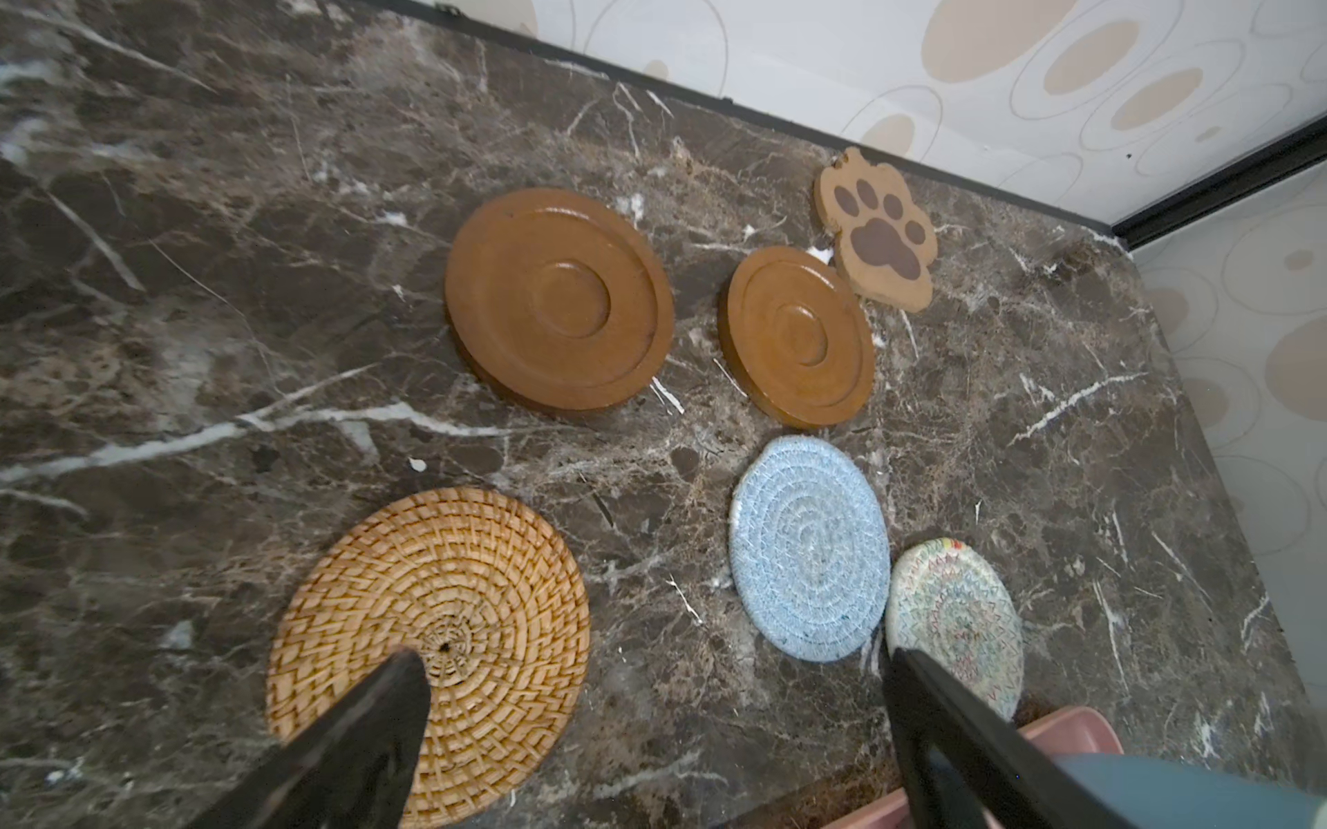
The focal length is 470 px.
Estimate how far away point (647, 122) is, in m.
0.29
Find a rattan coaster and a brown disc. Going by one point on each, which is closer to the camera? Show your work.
Rattan coaster: at (453, 577), depth ≈ 17.8 cm
Brown disc: at (560, 295), depth ≈ 22.8 cm
Comparison: 17.8 < 22.8
Answer: rattan coaster
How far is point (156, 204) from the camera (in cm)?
17.6
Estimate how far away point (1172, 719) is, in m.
0.34
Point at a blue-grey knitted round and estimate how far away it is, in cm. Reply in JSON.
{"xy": [808, 542], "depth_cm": 24.7}
